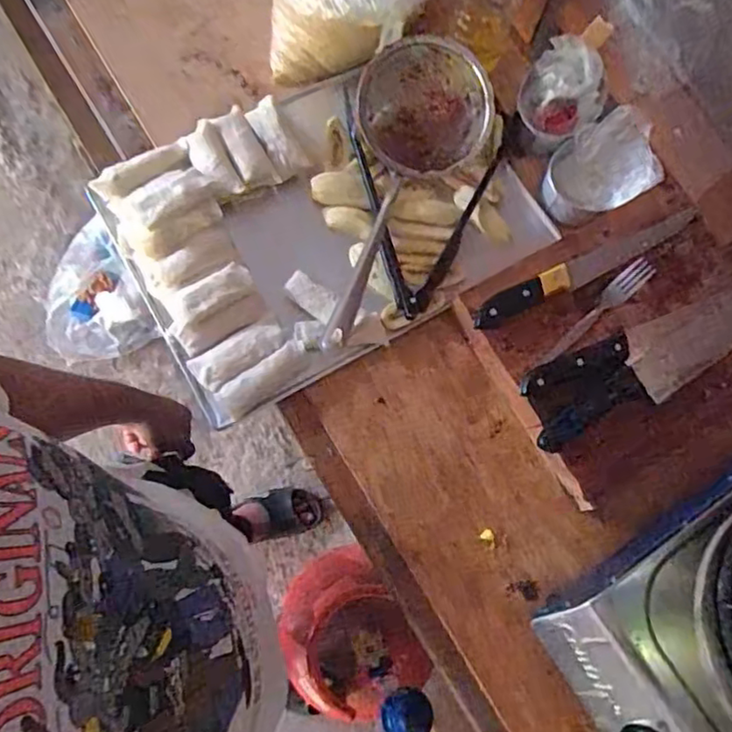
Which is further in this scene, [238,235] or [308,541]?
[308,541]

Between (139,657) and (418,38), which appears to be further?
(418,38)

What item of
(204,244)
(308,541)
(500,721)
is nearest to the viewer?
(500,721)

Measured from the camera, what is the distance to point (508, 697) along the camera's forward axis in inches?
24.26

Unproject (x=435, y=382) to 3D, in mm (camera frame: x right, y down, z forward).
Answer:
(77, 18, 693)

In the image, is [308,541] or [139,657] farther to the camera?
[308,541]

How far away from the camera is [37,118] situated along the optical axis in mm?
2060

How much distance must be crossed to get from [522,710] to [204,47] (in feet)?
2.822

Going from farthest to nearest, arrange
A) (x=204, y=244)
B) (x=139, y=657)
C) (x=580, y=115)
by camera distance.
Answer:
(x=580, y=115)
(x=204, y=244)
(x=139, y=657)

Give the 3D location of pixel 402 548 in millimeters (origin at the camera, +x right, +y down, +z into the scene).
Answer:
(37, 188, 642)

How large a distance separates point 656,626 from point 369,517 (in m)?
0.311

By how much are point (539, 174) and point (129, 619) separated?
2.163 feet

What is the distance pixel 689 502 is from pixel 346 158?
1.732 feet

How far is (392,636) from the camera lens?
112.5 centimetres

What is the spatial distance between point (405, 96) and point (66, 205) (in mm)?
1455

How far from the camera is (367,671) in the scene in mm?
1022

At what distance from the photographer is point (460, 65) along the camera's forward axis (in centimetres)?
74.8

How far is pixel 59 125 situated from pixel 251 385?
1.852 m

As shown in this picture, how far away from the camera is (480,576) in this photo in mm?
637

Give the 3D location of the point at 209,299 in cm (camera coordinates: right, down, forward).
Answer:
(-16.7, -7.1, 66.8)

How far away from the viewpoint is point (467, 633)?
2.047 feet

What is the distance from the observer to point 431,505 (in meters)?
0.656

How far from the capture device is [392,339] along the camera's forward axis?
2.280 feet
